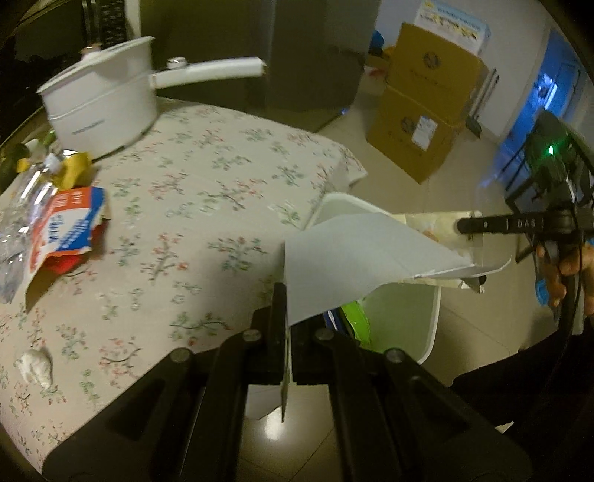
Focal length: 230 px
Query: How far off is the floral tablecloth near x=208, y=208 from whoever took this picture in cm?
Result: 24.7 centimetres
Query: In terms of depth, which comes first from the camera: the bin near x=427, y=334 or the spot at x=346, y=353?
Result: the spot at x=346, y=353
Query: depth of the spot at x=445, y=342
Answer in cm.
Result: 47.8 centimetres
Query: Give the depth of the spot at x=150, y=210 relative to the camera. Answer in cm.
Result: 23.7 centimetres
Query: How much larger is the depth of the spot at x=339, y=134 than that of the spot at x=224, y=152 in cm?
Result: 65.2 centimetres
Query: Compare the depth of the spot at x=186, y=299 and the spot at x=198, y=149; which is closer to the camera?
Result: the spot at x=186, y=299
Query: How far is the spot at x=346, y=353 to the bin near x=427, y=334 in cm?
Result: 25.6 centimetres
